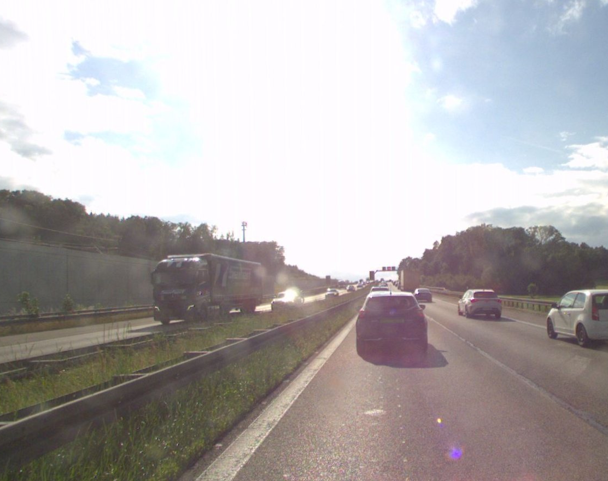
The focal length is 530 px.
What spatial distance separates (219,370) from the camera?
7.77m

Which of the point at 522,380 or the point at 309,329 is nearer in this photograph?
the point at 522,380

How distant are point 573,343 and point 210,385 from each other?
10.7 meters

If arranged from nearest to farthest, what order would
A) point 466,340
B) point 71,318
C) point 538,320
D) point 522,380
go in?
point 522,380 → point 466,340 → point 538,320 → point 71,318

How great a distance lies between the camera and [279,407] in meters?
6.98

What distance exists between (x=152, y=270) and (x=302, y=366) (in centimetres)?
5235

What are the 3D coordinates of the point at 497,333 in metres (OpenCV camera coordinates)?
(6.52, 3.04, 16.78)

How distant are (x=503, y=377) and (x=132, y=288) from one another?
5124 cm

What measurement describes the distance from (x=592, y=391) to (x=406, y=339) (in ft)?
17.3

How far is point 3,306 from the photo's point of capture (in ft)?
125

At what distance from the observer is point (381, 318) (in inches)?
482

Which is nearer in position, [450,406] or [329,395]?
[450,406]

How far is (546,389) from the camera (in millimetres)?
7331

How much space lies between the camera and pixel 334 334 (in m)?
17.9

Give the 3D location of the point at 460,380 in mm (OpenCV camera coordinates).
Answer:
(2610, 2270, 8307)

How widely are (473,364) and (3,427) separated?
8.30m

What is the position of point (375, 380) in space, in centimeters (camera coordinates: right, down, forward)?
(125, 232, 868)

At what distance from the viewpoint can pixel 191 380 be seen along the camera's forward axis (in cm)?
661

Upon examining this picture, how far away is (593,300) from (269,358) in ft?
27.8

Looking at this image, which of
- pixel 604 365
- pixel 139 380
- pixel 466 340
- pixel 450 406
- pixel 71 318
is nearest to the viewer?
pixel 139 380

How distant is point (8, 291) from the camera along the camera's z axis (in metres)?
38.5

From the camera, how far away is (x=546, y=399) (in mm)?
6571

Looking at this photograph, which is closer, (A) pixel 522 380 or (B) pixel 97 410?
(B) pixel 97 410
